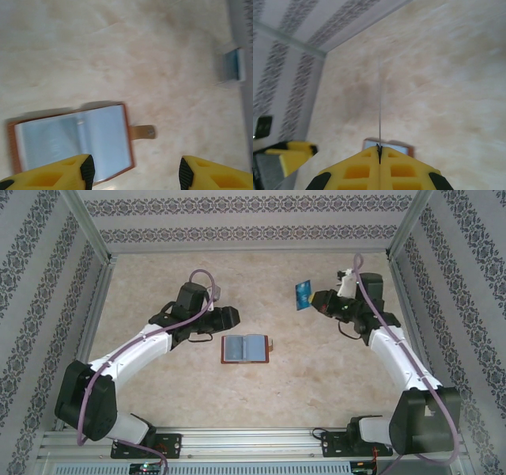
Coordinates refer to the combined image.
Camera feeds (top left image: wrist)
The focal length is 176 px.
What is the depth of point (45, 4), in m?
0.221
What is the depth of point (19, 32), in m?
0.200
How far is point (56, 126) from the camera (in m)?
0.205
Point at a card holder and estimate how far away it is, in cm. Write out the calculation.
Pixel: (71, 142)
Edge pixels: (12, 159), (155, 136)
Size in the image = √((155 − 12)² + (159 − 136)²) = 145 px
True size ≈ 17.6 cm
Depth = focal length × true size ÷ size in the image = 176 × 17.6 ÷ 145 = 21.4 cm
